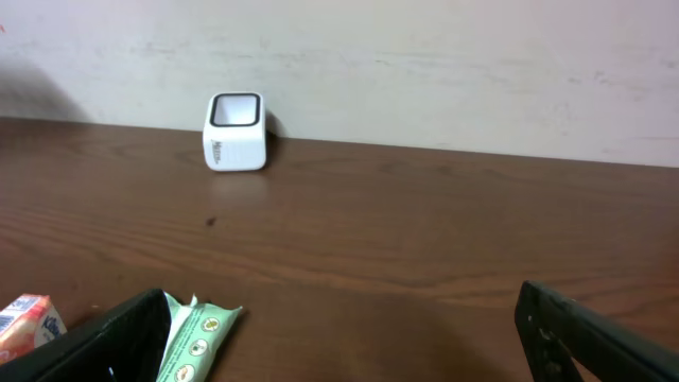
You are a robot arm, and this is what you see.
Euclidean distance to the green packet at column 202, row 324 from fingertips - 19.4 centimetres
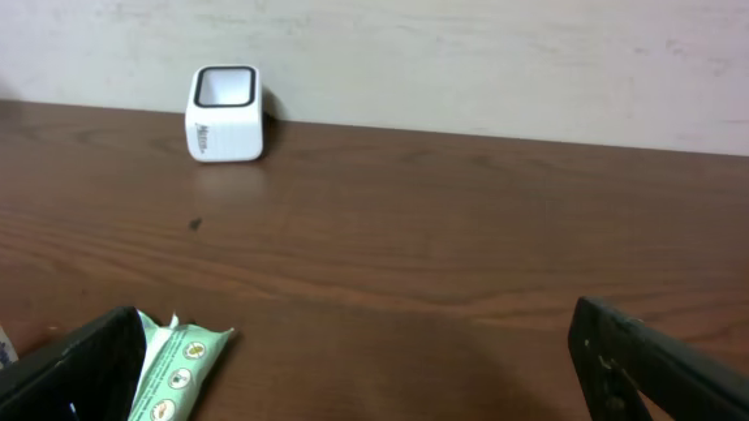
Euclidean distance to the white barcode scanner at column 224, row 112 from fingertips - 43.4 centimetres
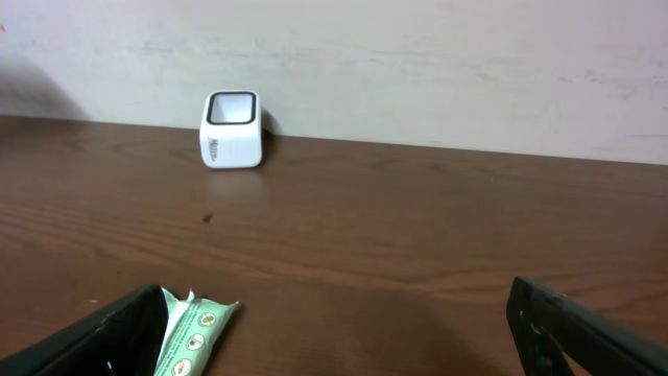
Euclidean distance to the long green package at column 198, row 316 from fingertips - 19.5 centimetres
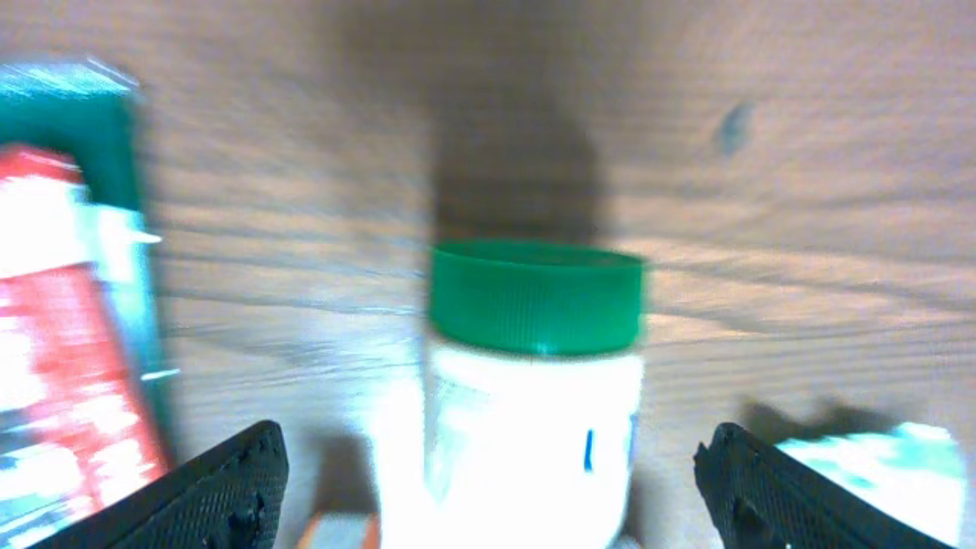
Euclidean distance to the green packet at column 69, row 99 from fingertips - 17.5 centimetres
